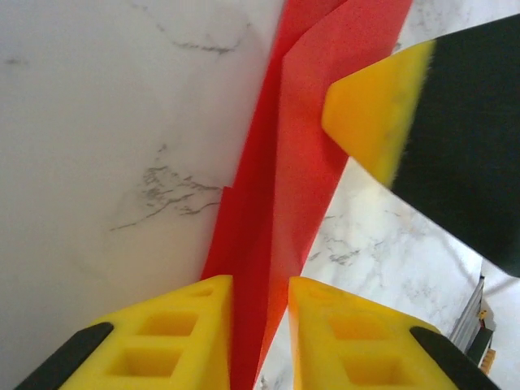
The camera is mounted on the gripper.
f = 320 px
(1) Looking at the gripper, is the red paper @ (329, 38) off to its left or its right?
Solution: From the hand's current position, the red paper @ (329, 38) is to the right.
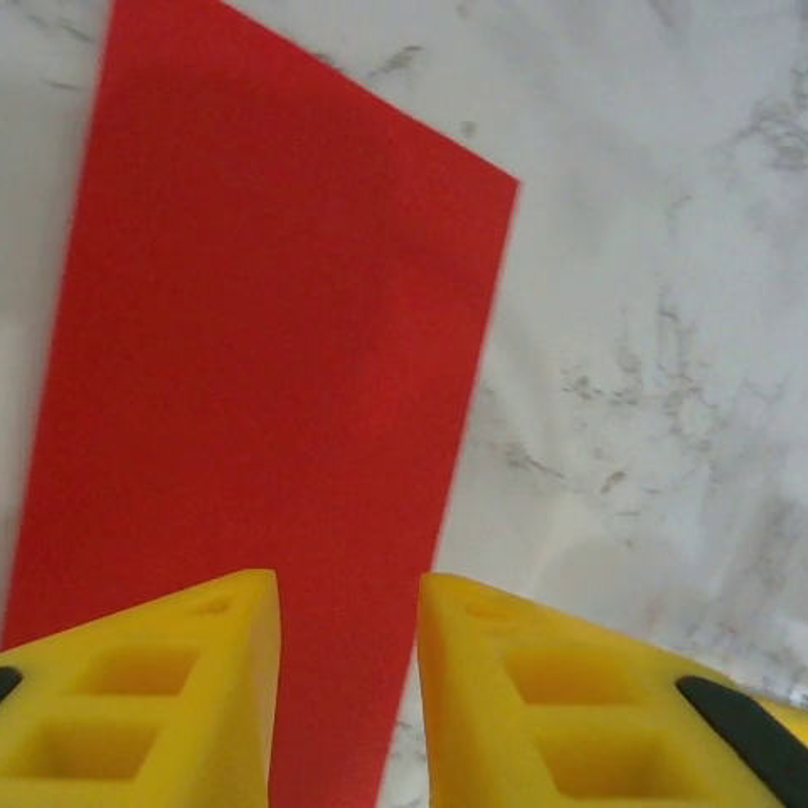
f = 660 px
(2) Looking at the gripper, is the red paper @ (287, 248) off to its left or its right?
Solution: From the hand's current position, the red paper @ (287, 248) is to the left.
